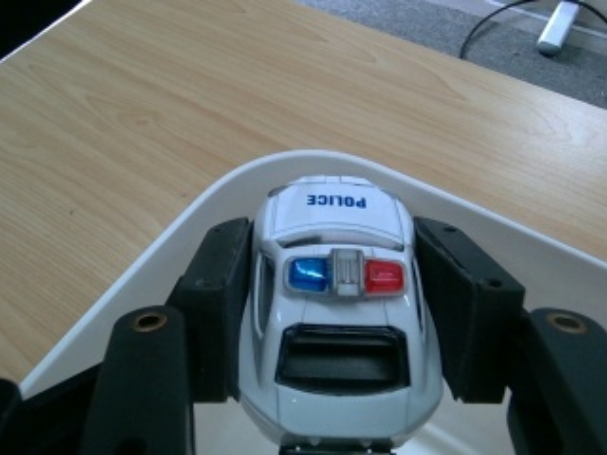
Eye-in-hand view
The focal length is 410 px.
(1) How far away from the viewer does the toy car @ (336, 304) sit? Measure in centimeters. Digits only.
Solution: 8.0
(2) How much farther away does the surface at (564, 57) sit than the surface at (336, 133)? Measure in centimeters. Digits only.
Solution: 104.0
(3) distance camera the surface at (494, 198)
Measure in centimeters. Digits only.
Solution: 29.0
(4) Measure the surface at (494, 198) to the surface at (564, 57), straight line. Measure in centimeters. Digits only.
Solution: 139.9
(5) The surface at (427, 385) — depth? Measure in centimeters. Digits only.
Solution: 7.7
